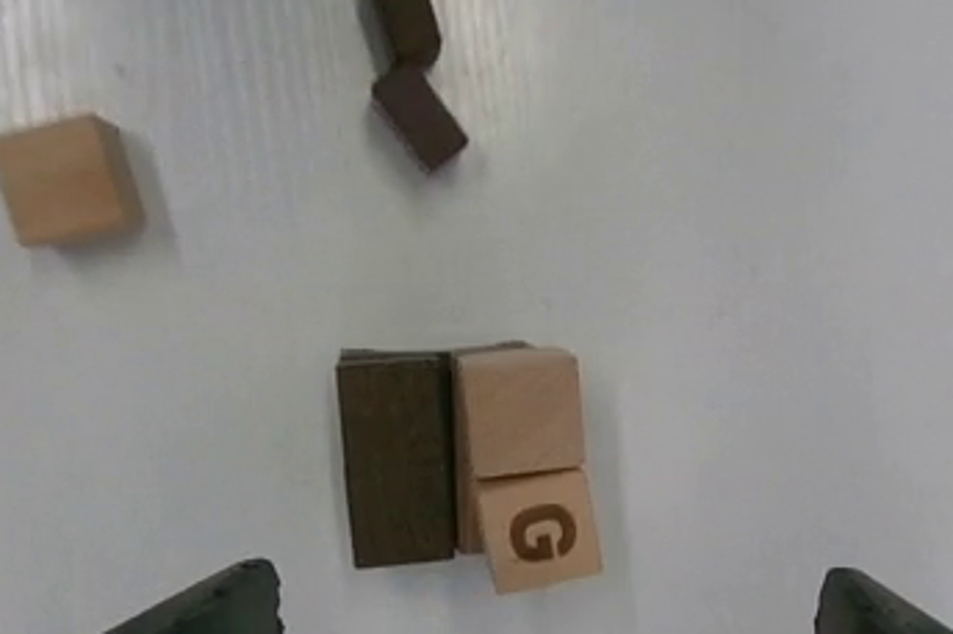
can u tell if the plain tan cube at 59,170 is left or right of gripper left
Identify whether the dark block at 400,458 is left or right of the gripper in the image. left
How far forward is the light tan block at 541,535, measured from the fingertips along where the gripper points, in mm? 89 mm
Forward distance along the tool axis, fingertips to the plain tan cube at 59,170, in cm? 16.5 cm
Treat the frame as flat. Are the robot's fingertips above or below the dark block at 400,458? below
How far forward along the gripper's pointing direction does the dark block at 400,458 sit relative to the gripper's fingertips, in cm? 11.7 cm
